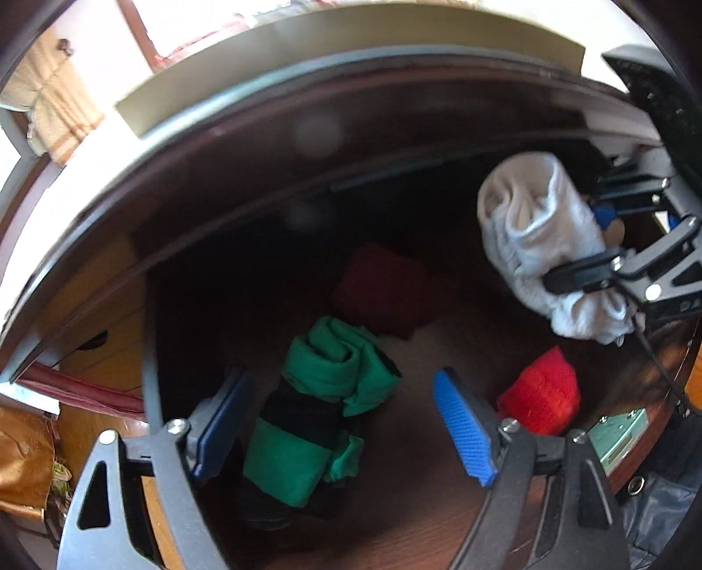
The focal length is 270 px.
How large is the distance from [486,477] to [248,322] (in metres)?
0.203

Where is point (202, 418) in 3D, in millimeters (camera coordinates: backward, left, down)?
(-78, 49, 41)

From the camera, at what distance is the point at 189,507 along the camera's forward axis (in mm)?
39

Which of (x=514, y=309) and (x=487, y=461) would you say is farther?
(x=514, y=309)

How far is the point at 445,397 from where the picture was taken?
10.6cm

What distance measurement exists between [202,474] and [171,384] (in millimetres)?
123

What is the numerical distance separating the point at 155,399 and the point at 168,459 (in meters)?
0.113

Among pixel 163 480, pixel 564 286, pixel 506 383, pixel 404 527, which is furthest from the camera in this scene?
pixel 506 383

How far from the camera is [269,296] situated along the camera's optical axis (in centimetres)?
22.6

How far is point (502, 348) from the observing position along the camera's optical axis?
17.1 centimetres

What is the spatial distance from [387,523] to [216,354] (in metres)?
0.188

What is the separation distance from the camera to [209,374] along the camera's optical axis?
196mm

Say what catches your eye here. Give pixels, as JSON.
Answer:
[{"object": "dark red roll", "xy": [381, 289]}, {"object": "tray", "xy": [351, 57]}, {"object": "bright red roll", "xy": [542, 397]}]

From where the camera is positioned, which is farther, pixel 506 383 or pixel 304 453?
pixel 506 383

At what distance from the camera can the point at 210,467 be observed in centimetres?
6.5

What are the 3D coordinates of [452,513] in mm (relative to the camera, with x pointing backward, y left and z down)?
(-128, -74, 144)

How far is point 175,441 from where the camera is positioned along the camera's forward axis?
0.061m

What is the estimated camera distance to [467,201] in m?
0.238
